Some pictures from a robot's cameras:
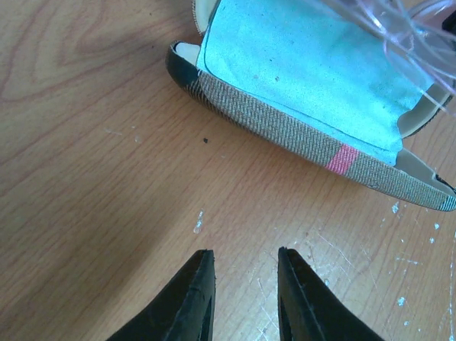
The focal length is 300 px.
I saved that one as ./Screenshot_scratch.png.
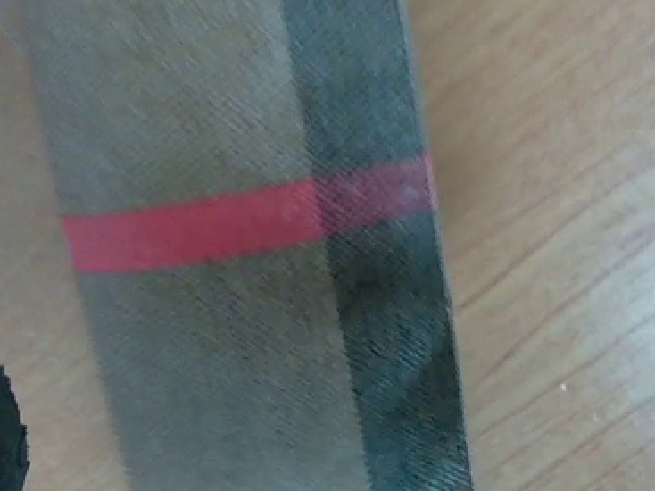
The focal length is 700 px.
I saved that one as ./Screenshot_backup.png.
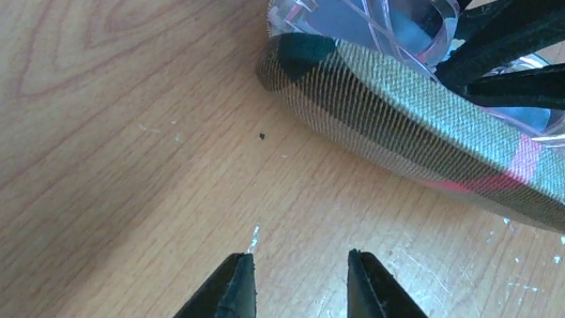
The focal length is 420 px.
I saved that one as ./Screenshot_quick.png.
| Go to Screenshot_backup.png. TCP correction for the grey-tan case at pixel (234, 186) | left 18 mm / up 14 mm |
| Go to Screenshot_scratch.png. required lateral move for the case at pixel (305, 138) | right |
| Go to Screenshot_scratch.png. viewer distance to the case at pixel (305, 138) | 117 mm |
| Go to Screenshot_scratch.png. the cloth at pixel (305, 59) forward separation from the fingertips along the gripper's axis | 94 mm |
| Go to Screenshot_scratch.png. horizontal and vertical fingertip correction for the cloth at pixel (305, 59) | right 31 mm / up 53 mm |
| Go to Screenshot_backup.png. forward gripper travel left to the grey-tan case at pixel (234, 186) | 38 mm |
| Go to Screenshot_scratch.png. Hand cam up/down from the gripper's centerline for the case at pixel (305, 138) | up |
